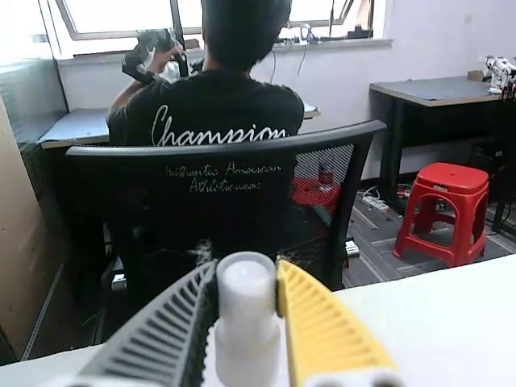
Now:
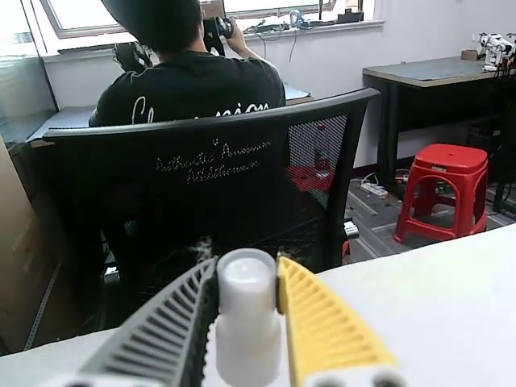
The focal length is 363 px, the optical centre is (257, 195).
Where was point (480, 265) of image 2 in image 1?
[474, 295]
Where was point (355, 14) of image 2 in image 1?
[364, 32]
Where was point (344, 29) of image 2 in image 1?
[353, 45]
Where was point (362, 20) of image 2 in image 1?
[371, 37]
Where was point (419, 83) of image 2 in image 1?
[425, 102]
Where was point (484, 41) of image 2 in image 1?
[491, 64]
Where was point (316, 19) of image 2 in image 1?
[326, 34]
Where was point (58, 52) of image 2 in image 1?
[73, 56]
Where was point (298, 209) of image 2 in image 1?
[302, 227]
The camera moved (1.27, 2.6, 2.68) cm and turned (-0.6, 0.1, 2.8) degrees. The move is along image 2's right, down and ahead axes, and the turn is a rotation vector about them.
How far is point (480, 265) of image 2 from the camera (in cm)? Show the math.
Match in image 1: (474, 295)
Lens distortion: small
Corrected for the turn = (474, 295) rotated by (0.6, -0.1, -2.8) degrees = (477, 280)
Shift in y = 280 − 265 = 15 px
Pixels from centre = 280 − 195 = 85 px
Depth = (focal length × move down − pixels from centre × move ahead) / shift = (363 × 2.6 − 85 × 2.68) / 15 = (943.8 − 227.8) / 15 = 716 / 15 = 47.7 cm
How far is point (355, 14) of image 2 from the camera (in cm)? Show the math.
Match in image 1: (364, 32)
Lens distortion: small
Corrected for the turn = (364, 32) rotated by (0.6, -0.1, -2.8) degrees = (356, 22)
Shift in y = 22 − 14 = 8 px, too small to triangulate
Estimated depth ≈ 213.3 cm
